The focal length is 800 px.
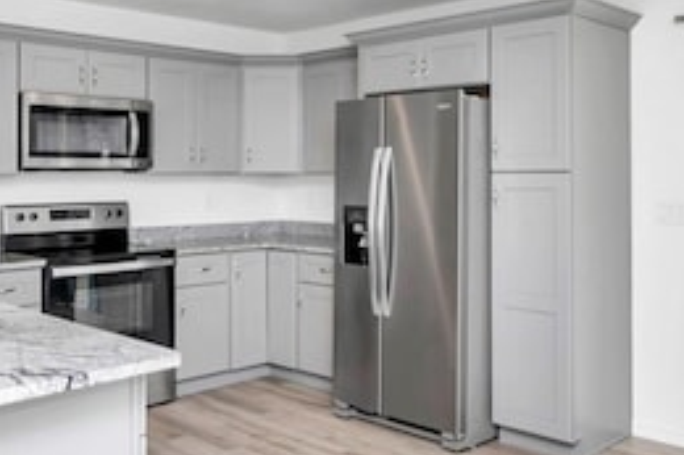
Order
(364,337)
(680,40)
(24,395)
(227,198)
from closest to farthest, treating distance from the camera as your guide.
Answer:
(24,395)
(680,40)
(364,337)
(227,198)

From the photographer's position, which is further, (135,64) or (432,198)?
(135,64)

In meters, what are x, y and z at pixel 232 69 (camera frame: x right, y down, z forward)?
(-0.77, -1.15, 5.72)

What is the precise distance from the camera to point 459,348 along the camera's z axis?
4.17m

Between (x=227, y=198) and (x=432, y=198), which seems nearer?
(x=432, y=198)

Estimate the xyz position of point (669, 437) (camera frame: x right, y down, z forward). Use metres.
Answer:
(1.73, 1.09, 4.14)

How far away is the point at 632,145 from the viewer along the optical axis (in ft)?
13.8

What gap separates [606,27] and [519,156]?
2.71ft

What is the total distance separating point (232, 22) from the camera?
5848 mm

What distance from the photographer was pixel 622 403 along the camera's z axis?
4238 mm

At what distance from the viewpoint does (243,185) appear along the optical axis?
6131 mm

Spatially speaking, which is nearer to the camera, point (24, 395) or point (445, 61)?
point (24, 395)

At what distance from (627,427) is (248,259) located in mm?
2641

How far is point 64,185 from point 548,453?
3.34 meters

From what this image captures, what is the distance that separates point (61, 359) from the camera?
2153mm

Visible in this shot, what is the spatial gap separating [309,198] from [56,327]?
369 cm

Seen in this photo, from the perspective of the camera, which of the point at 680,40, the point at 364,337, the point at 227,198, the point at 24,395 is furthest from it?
the point at 227,198

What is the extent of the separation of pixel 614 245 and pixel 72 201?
3342 millimetres

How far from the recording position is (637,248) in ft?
13.9

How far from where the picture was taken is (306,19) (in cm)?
571

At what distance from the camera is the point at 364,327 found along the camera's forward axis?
4.65 meters

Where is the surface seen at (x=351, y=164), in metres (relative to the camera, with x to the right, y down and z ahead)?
(0.07, -0.38, 4.67)

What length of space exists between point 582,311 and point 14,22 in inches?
147
